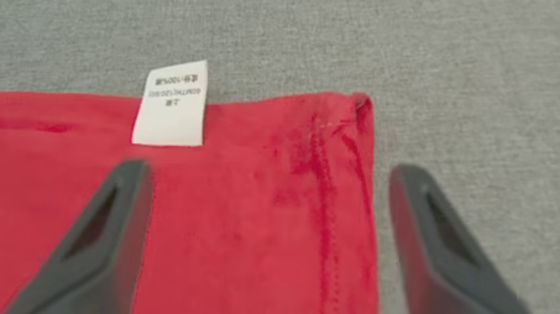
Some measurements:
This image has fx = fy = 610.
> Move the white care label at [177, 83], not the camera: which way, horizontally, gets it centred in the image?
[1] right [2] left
[1]
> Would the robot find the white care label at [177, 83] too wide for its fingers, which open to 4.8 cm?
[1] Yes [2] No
[2]
